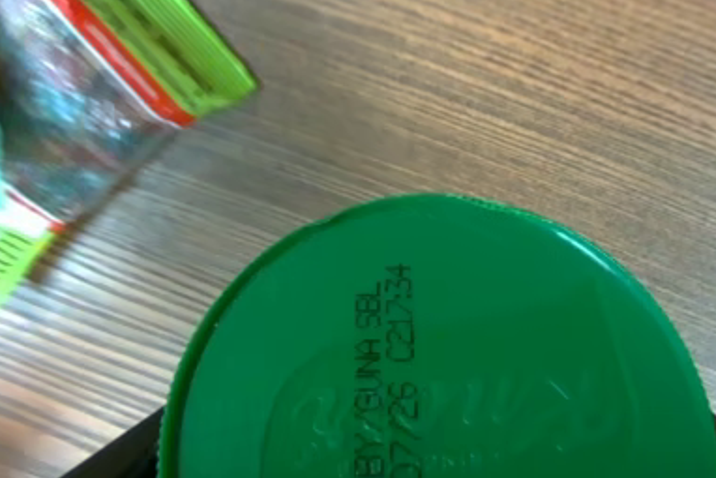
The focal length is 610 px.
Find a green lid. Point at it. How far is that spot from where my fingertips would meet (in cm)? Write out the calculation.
Where the fingertips would meet: pixel (437, 419), depth ≈ 9.5 cm
Green lid: pixel (437, 385), depth ≈ 6.9 cm
Ahead = object depth - fingertip depth = 6.9 - 9.5 = -2.6 cm
Right of the fingertips ≈ 0.0 cm
Down from the fingertips ≈ -1.3 cm
Distance = √(ahead² + right² + down²) = √((-2.6)² + 0.0² + (-1.3)²) = 2.9 cm
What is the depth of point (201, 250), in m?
0.258
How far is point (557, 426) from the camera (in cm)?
6.8
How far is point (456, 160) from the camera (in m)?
0.233
